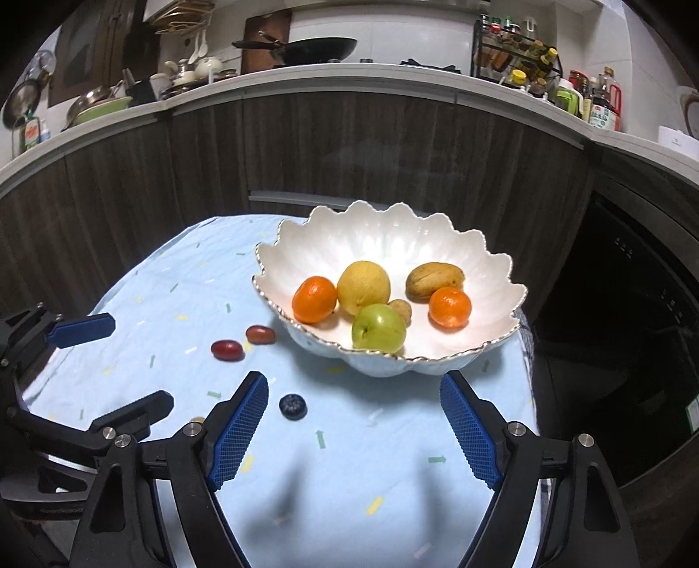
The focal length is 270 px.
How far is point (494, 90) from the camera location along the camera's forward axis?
40.5 cm

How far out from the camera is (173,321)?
26.5 centimetres

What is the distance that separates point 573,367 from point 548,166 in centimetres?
49.9

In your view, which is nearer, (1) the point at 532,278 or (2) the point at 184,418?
(2) the point at 184,418

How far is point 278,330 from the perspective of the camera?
273 millimetres

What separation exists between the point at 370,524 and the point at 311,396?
118mm

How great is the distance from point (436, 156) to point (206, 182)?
76.5 cm

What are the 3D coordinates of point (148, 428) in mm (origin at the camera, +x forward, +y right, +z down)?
(94, -102, 63)

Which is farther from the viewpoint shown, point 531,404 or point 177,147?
point 177,147

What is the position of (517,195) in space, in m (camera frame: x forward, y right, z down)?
(0.565, 0.425, -0.274)

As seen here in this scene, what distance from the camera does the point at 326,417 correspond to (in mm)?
203

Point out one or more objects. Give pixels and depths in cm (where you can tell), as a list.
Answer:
- blueberry (292,406): 19.7 cm
- dark appliance (633,328)
- white scalloped bowl (476,262): 31.6 cm
- green apple (378,329): 21.7 cm
- wok (306,46)

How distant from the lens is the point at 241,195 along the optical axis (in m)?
0.796

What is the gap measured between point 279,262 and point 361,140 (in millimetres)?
493

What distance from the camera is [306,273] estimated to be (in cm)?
32.5

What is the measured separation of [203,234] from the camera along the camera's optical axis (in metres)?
0.419

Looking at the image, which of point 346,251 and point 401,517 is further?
point 346,251

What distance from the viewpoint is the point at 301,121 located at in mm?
602
